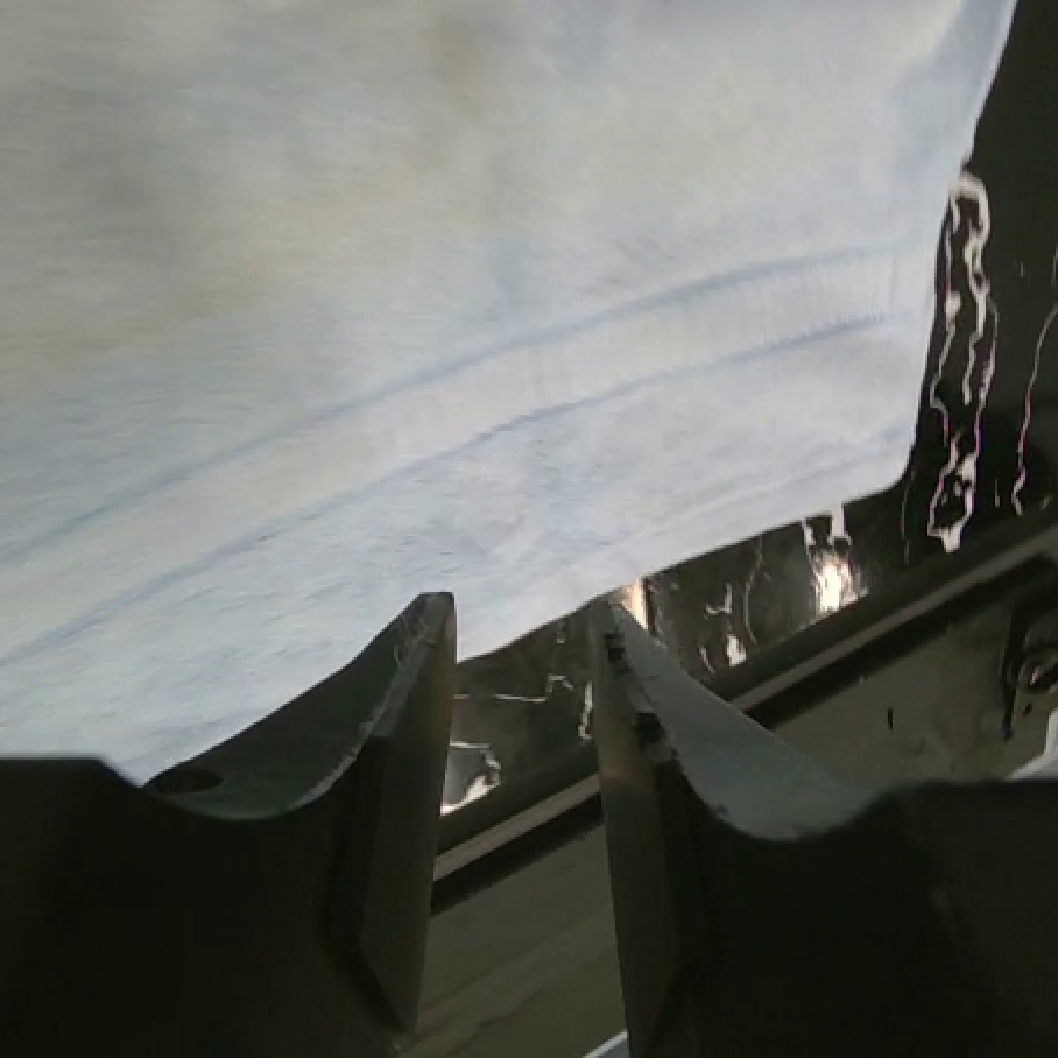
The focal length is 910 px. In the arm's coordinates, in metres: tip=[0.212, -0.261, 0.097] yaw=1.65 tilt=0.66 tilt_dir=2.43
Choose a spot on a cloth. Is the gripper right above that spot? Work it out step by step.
Cloth: at (257, 290)
Going straight down, the gripper lands at: (350, 456)
Offset right in the image: about -0.019 m
Offset up in the image: about 0.042 m
Image right, in the arm's axes = (cos(yaw), sin(yaw)) = (cos(1.65), sin(1.65)) = (-0.079, 0.997)
Image up, in the arm's axes = (-sin(yaw), cos(yaw)) = (-0.997, -0.079)
Move = offset right * image right + offset up * image up = -0.019 * (-0.079, 0.997) + 0.042 * (-0.997, -0.079) = (-0.040, -0.022) m
Goal = tip + move = (0.212, -0.261) + (-0.040, -0.022) = (0.172, -0.283) m
Distance to move = sqrt((-0.040)^2 + (-0.022)^2) = 0.046 m
Lined up (within 0.02 m)? 0.046 >= 0.02, so no
